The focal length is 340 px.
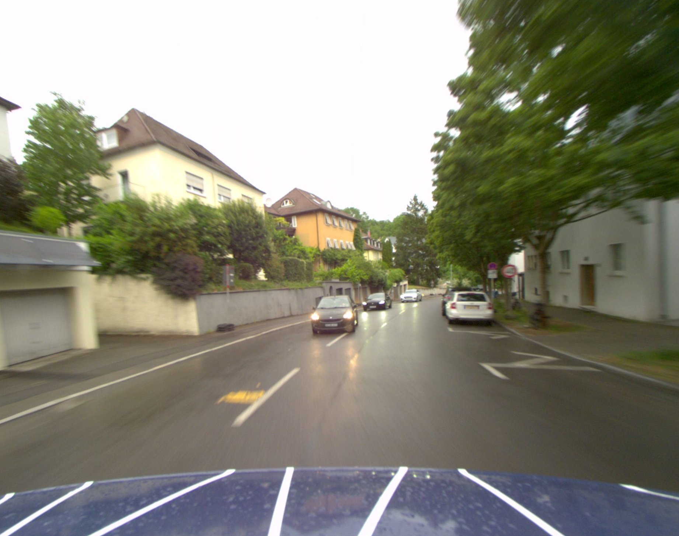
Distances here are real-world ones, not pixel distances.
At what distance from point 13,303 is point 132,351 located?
11.6ft

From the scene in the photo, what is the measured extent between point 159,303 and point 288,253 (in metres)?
24.2

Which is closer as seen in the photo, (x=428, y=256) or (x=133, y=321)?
(x=133, y=321)

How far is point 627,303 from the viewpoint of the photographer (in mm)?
14782

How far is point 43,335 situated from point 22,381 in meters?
2.53

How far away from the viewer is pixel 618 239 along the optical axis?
1552 cm

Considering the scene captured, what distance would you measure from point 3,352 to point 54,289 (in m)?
2.10

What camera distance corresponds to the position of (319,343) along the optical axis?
10.7 m

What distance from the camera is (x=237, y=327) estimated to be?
15.9 metres

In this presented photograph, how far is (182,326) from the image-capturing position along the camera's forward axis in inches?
514

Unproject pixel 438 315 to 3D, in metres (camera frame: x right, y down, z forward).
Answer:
(5.49, 2.82, 20.38)

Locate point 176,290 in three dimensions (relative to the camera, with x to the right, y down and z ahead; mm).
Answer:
(-6721, 892, 12815)

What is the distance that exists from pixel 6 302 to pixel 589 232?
23426 millimetres

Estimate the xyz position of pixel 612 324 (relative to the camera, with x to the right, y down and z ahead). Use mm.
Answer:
(9991, 2190, 14103)

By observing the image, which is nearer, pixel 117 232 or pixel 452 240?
pixel 117 232

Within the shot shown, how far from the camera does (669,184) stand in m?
9.74

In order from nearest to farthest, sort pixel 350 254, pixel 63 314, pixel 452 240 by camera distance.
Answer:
pixel 63 314, pixel 452 240, pixel 350 254

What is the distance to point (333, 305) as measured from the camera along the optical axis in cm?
1563

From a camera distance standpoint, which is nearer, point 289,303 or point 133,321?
point 133,321

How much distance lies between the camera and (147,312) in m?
13.2

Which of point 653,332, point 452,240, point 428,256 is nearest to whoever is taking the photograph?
point 653,332

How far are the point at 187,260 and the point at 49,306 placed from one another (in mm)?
5118

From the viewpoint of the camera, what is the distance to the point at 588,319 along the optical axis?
15780mm
